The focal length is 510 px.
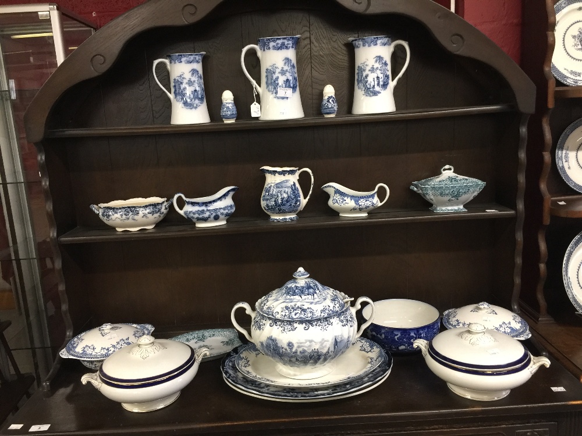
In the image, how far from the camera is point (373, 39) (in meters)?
1.43

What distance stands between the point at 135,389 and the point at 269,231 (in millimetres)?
570

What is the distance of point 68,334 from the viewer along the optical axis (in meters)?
1.51

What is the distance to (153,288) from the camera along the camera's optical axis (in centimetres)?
170

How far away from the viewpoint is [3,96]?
5.60ft

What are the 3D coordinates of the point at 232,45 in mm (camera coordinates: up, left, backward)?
(525, 177, -1545)

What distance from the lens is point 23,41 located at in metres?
1.66

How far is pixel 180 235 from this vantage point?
1455 millimetres

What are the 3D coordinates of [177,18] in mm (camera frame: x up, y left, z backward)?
(528, 300, -1345)

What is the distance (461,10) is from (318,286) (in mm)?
1130

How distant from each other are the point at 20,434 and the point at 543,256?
1.49 m

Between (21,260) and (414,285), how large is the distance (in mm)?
1400

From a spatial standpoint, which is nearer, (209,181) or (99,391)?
(99,391)

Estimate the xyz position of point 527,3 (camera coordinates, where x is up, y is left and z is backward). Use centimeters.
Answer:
(67, -74, -159)

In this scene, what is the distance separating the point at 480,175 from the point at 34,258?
1.58 m

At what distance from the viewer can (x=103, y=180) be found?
161cm

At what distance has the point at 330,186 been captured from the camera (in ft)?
4.91

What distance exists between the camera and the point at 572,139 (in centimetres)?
160

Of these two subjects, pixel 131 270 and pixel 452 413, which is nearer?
pixel 452 413

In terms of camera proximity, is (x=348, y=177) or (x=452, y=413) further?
(x=348, y=177)

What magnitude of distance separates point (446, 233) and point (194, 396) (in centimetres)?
94
